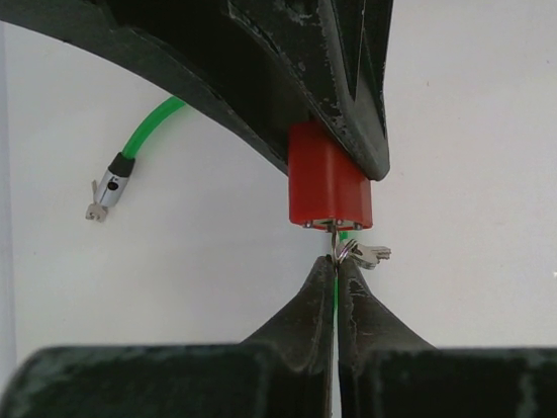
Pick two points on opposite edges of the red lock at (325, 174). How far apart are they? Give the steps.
Actual size ≈ 2.4 cm
Edges: (288, 176), (363, 174)
Apparent size = √((363 - 288)² + (176 - 174)²) = 75 px
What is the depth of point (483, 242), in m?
0.290
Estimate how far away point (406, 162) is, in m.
0.315
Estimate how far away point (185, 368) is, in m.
0.033
